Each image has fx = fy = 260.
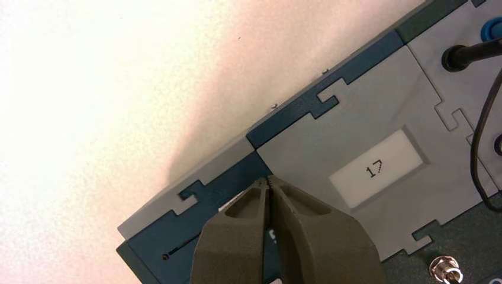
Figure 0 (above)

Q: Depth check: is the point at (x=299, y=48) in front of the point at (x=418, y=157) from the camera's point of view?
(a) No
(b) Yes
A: a
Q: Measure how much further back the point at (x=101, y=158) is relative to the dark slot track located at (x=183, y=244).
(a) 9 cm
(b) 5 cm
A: a
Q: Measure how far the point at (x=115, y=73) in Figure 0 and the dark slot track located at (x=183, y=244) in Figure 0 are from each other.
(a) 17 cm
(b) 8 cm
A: a
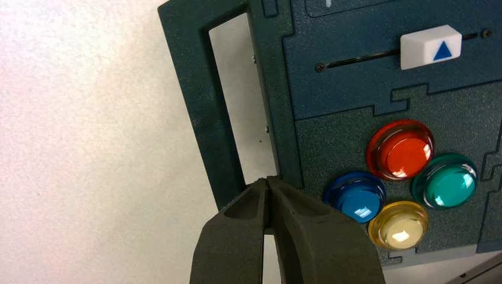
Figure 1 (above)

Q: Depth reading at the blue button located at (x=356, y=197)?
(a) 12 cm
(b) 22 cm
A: a
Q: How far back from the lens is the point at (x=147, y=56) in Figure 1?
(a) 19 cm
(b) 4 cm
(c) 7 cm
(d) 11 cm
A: a
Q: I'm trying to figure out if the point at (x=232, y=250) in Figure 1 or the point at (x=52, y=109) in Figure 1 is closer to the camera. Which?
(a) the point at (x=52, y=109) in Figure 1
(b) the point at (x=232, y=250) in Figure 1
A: b
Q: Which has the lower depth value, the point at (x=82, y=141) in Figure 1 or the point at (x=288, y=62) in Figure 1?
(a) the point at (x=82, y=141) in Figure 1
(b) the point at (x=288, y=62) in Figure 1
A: b
